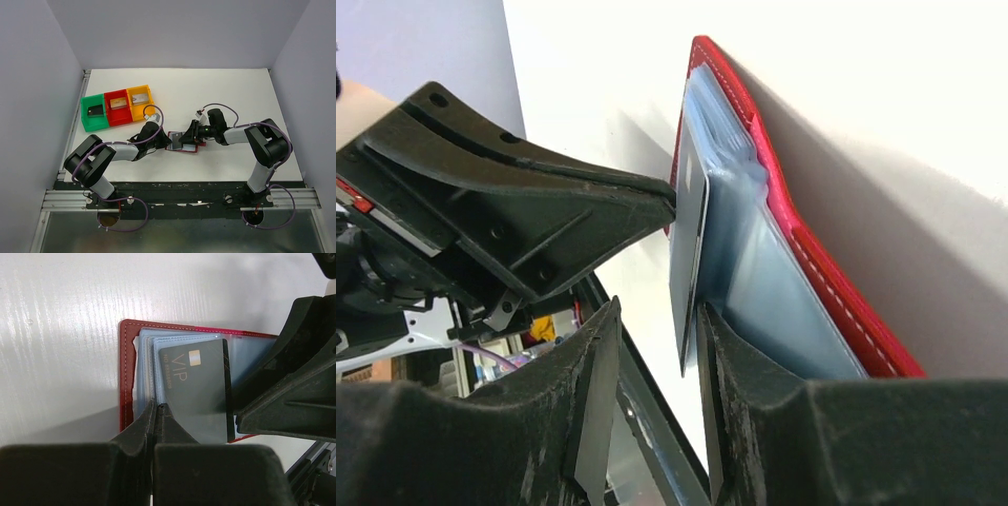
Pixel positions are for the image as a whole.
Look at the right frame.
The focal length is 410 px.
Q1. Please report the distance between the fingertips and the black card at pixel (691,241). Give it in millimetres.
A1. 29 mm.

